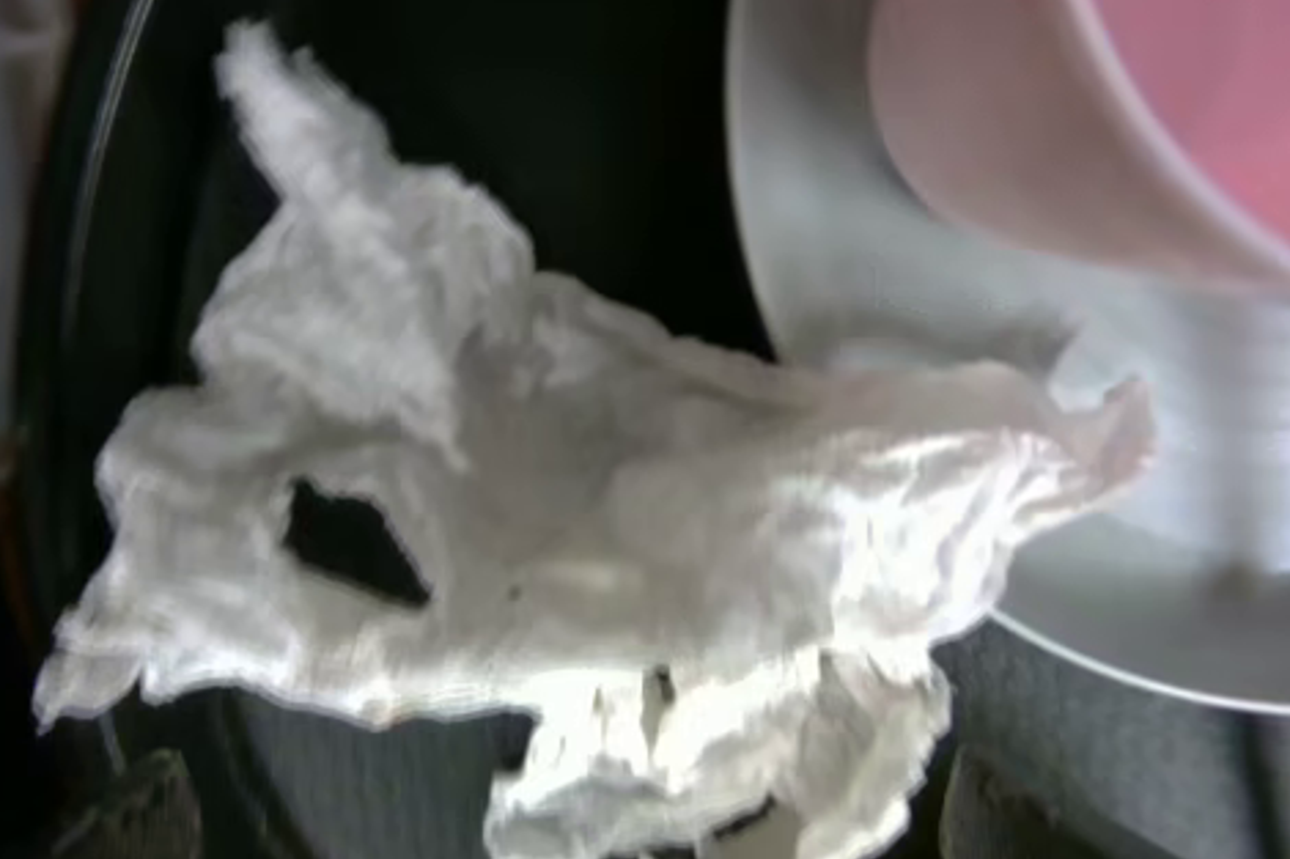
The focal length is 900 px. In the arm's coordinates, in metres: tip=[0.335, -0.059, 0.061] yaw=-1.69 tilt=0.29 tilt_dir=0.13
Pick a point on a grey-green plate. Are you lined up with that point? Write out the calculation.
Grey-green plate: pixel (1236, 509)
Spot straight below the gripper: (584, 700)
Gap right in the picture ≈ 0.106 m
Gap up in the picture ≈ 0.021 m
Picture right, in the arm's axes = (cos(yaw), sin(yaw)) = (cos(-1.69), sin(-1.69)) = (-0.119, -0.993)
Picture up, in the arm's axes = (-sin(yaw), cos(yaw)) = (0.993, -0.119)
Move = gap right * picture right + gap up * picture up = 0.106 * (-0.119, -0.993) + 0.021 * (0.993, -0.119) = (0.008, -0.108) m
Goal = tip + move = (0.335, -0.059) + (0.008, -0.108) = (0.343, -0.167) m
Distance to move = sqrt(0.008^2 + (-0.108)^2) = 0.108 m
Lined up (within 0.02 m)? 0.108 >= 0.02, so no
